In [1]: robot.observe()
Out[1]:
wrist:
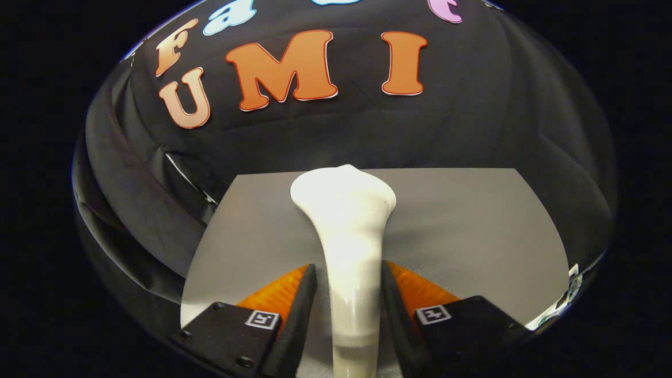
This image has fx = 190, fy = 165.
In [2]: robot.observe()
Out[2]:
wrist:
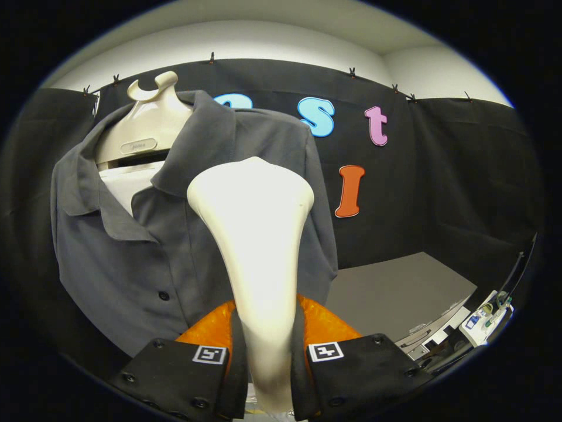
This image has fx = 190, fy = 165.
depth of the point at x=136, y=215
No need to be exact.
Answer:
About 166mm.
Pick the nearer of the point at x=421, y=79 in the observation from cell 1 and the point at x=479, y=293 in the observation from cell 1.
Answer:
The point at x=479, y=293 in the observation from cell 1.
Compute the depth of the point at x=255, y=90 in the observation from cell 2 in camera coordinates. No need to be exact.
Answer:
About 739mm.
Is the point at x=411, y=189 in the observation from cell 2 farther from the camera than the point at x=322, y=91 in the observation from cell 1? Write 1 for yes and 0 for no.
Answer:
1
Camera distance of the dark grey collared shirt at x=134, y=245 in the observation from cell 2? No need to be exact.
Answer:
About 171mm.
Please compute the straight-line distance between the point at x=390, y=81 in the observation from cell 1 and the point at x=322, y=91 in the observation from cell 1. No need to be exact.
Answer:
About 276mm.
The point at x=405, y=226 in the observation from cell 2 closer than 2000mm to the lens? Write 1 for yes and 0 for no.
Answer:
1
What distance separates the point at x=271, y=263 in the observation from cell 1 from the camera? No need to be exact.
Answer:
About 164mm.
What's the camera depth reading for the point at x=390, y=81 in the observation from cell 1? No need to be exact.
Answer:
About 589mm.
